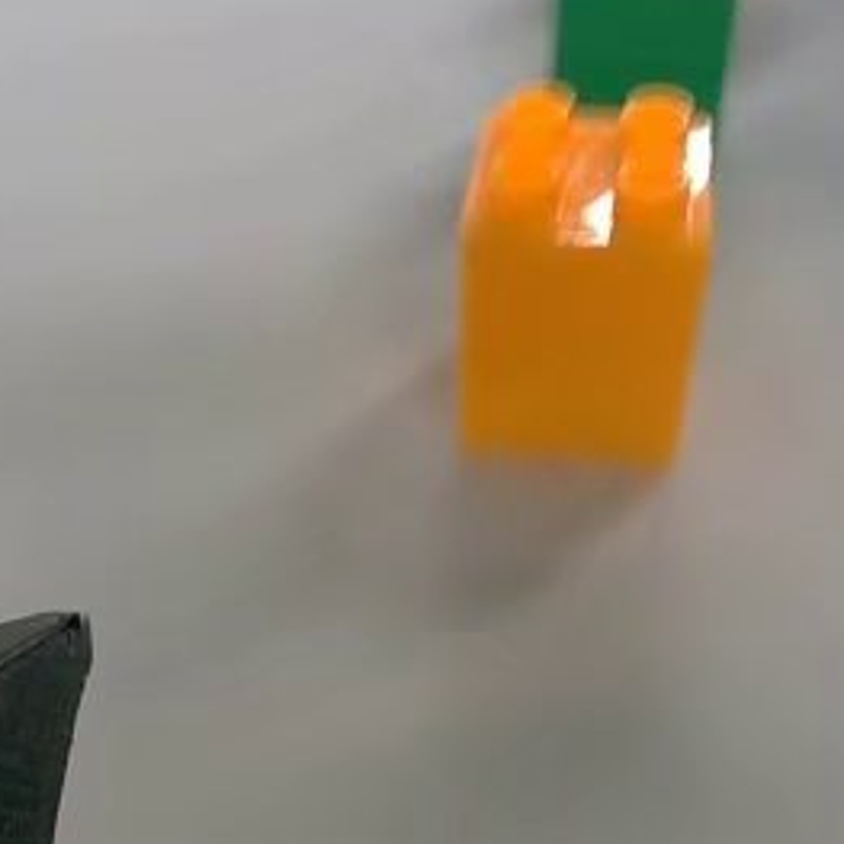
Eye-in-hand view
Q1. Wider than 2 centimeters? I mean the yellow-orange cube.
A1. Yes.

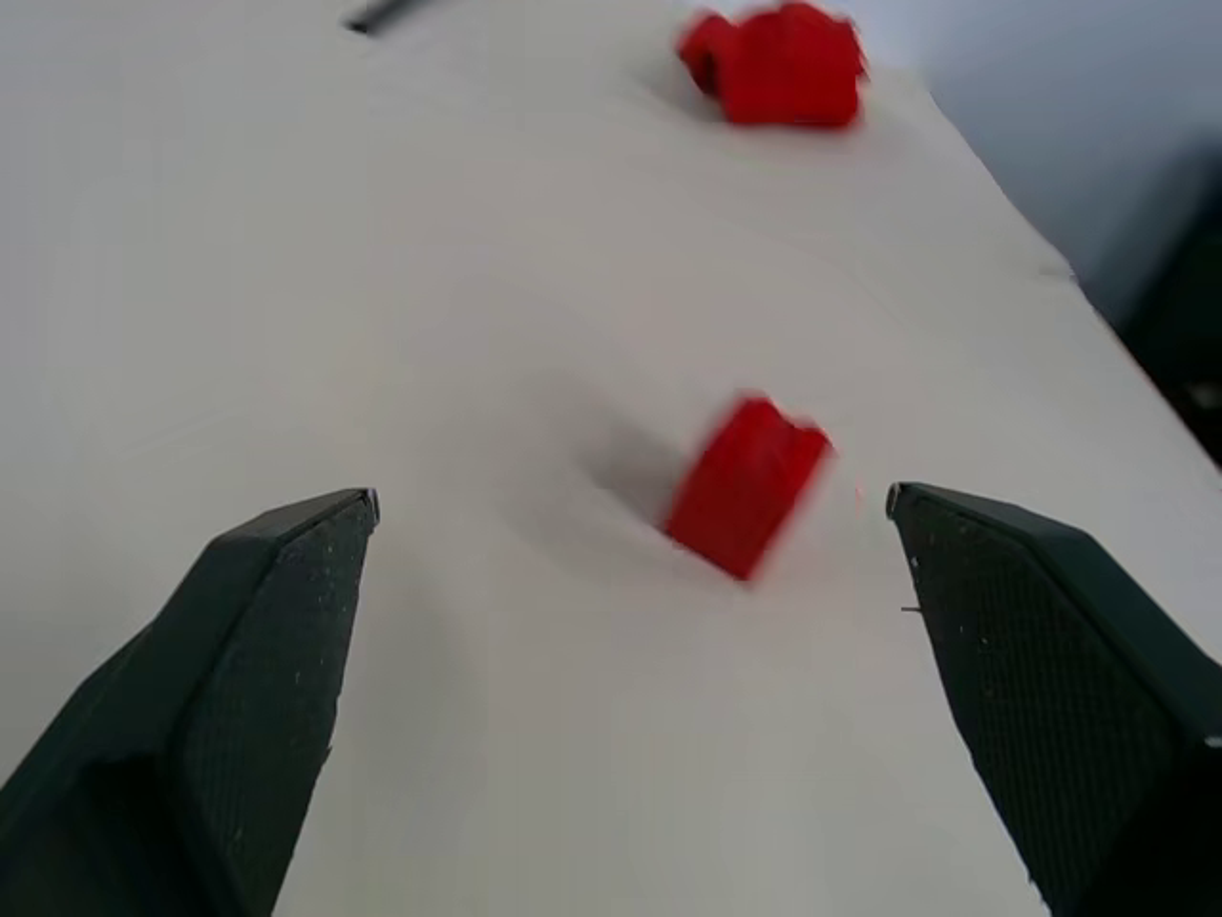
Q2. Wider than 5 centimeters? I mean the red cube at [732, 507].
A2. No.

